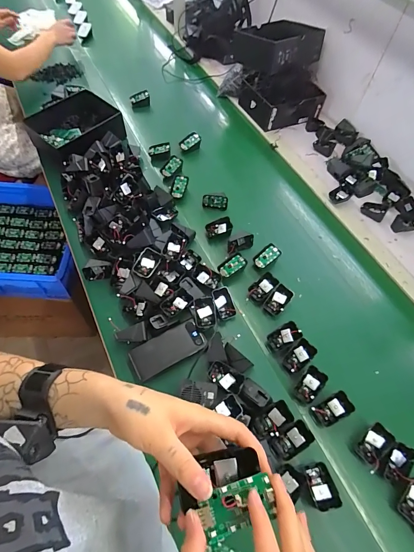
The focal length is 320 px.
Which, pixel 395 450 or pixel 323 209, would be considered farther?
pixel 323 209

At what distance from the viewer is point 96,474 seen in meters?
0.370

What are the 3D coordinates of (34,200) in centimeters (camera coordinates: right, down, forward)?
(-64.4, -28.1, 118.4)

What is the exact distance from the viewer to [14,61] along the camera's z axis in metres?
1.022

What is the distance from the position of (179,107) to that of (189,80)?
11.1 cm

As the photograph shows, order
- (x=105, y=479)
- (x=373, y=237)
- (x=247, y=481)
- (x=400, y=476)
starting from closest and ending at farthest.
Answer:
1. (x=247, y=481)
2. (x=105, y=479)
3. (x=400, y=476)
4. (x=373, y=237)

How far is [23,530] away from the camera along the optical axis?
0.687 feet

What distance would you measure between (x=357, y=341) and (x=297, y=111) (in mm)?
814

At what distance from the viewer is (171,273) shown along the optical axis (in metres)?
0.748

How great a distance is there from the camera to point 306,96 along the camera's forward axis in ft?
3.546

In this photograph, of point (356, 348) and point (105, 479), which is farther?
point (356, 348)

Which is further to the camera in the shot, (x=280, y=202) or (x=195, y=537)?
(x=280, y=202)

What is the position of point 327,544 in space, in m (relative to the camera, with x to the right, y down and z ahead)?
(0.198, 0.440, 0.523)

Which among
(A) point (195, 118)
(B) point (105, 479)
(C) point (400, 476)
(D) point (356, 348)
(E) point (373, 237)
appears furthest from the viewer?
(A) point (195, 118)

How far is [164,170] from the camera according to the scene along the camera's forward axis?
0.934 meters

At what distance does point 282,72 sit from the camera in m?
1.049

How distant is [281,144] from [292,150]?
41 mm

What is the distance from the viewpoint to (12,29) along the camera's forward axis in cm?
127.6

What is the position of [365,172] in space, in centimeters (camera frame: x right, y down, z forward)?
(49.7, -32.3, 99.9)

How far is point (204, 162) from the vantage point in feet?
3.351

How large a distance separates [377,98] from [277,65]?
13.18 inches

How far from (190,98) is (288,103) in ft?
1.591

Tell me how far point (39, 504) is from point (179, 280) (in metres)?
0.519
